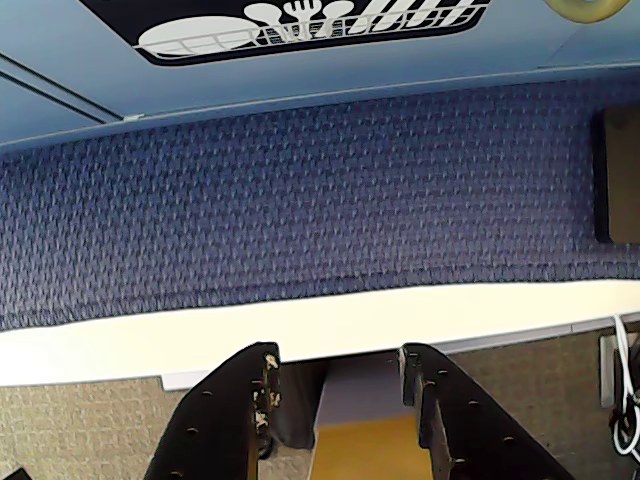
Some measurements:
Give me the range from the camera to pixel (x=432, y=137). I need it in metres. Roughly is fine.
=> 0.32 m
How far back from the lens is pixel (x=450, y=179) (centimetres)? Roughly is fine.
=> 32 cm
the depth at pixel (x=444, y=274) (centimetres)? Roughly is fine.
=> 33 cm
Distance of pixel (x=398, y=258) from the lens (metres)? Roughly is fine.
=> 0.33 m
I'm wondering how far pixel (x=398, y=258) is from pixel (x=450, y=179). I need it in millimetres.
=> 47 mm
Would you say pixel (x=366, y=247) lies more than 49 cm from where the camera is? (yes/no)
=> no
